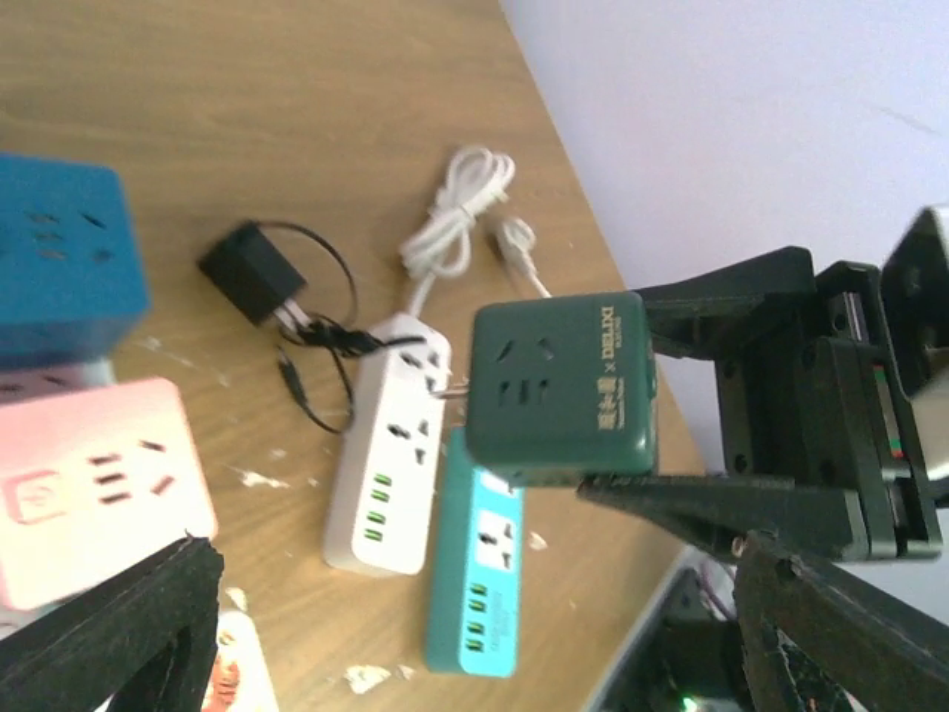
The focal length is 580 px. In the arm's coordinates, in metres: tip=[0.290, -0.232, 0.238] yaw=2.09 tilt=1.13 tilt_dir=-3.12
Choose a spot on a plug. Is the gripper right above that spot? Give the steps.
Plug: at (561, 389)
Spot straight below the gripper: (91, 627)
Gap right in the image ~ 0.064 m
Gap up in the image ~ 0.061 m
Image right, in the arm's axes = (cos(yaw), sin(yaw)) = (cos(2.09), sin(2.09)) = (-0.496, 0.868)
Image up, in the arm's axes = (-sin(yaw), cos(yaw)) = (-0.868, -0.496)
Move = gap right * image right + gap up * image up = 0.064 * (-0.496, 0.868) + 0.061 * (-0.868, -0.496) = (-0.085, 0.025) m
Goal = tip + move = (0.290, -0.232) + (-0.085, 0.025) = (0.205, -0.207) m
Length of the move = sqrt((-0.085)**2 + 0.025**2) = 0.089 m
Lined up (within 0.02 m)? 0.089 >= 0.02, so no
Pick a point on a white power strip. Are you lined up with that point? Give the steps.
White power strip: at (383, 490)
Spot straight below the gripper: (91, 627)
Gap right in the image ~ 0.121 m
Gap up in the image ~ 0.074 m
Image right, in the arm's axes = (cos(yaw), sin(yaw)) = (cos(2.09), sin(2.09)) = (-0.496, 0.868)
Image up, in the arm's axes = (-sin(yaw), cos(yaw)) = (-0.868, -0.496)
Move = gap right * image right + gap up * image up = 0.121 * (-0.496, 0.868) + 0.074 * (-0.868, -0.496) = (-0.124, 0.068) m
Goal = tip + move = (0.290, -0.232) + (-0.124, 0.068) = (0.166, -0.164) m
Length of the move = sqrt((-0.124)**2 + 0.068**2) = 0.141 m
Lined up (within 0.02 m)? 0.141 >= 0.02, so no
